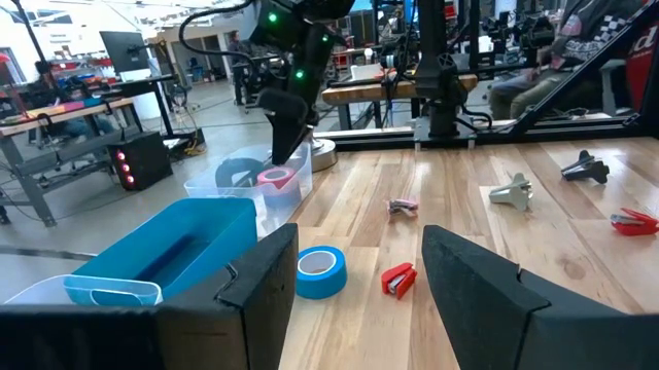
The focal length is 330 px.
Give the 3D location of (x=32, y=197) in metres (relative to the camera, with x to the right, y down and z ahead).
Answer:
(-2.566, 0.080, 2.823)

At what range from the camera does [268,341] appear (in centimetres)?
7.5

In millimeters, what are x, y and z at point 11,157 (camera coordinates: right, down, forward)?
(-2541, -245, 2619)

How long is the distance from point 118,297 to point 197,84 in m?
5.821

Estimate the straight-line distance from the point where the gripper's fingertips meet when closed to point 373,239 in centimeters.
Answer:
33.9

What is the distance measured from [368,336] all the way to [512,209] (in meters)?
0.292

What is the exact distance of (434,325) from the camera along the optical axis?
30.3cm

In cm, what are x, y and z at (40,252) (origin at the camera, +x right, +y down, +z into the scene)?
(-218.6, 48.0, 247.3)

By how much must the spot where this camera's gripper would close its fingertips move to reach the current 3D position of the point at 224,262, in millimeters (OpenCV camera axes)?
(-130, 64, 263)

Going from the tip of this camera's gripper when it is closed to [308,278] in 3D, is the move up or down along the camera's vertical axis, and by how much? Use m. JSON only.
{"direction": "down", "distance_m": 0.075}

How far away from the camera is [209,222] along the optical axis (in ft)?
1.560

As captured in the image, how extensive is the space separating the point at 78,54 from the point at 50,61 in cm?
28.7

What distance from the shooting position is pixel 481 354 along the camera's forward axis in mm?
73

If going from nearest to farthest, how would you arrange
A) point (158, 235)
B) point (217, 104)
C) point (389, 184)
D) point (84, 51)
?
point (158, 235)
point (389, 184)
point (84, 51)
point (217, 104)

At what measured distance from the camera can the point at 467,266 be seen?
0.077 metres

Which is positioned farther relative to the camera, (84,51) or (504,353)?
(84,51)

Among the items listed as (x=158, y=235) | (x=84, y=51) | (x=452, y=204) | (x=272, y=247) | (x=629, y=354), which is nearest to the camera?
(x=629, y=354)

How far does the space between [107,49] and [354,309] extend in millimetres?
4160

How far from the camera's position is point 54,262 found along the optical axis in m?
2.320

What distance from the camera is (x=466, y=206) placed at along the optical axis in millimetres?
490

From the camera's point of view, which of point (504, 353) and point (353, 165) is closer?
point (504, 353)

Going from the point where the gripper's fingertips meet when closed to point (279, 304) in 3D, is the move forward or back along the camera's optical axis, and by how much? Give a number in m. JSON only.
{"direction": "back", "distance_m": 0.026}

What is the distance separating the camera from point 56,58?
11.769 feet

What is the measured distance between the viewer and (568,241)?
38.3 centimetres

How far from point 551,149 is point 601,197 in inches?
8.17

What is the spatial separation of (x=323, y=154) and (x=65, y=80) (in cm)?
388.2

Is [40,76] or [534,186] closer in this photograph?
[534,186]
